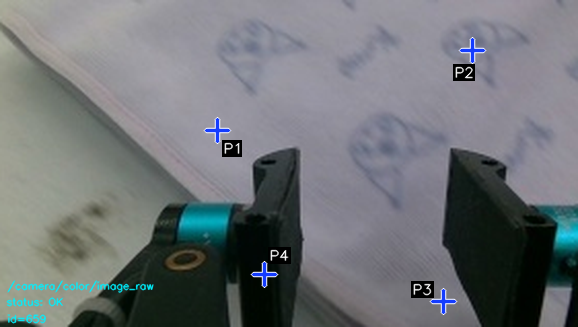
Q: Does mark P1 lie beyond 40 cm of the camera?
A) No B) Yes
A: A)
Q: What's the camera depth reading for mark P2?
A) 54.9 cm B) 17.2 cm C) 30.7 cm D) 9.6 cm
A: B)
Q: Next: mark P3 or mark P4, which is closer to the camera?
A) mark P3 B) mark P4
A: B)
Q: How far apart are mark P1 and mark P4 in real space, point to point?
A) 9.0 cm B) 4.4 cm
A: A)
